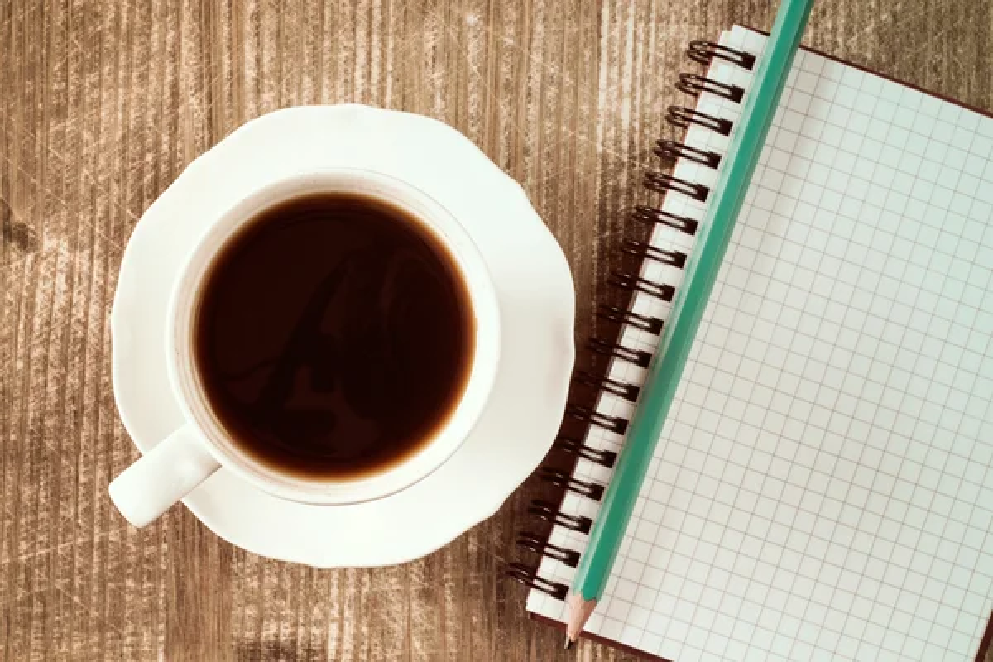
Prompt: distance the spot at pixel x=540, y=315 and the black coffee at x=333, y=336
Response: 50 millimetres

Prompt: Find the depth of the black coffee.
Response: 382 millimetres

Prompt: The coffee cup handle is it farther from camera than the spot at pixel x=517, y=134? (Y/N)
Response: N

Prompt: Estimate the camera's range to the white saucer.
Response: 382 millimetres

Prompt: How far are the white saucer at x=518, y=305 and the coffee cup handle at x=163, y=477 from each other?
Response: 93 millimetres

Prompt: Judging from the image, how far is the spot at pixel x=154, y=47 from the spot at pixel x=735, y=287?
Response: 165 millimetres

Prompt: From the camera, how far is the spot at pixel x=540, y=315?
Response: 381 millimetres

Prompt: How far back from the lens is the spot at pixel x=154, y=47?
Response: 423 millimetres

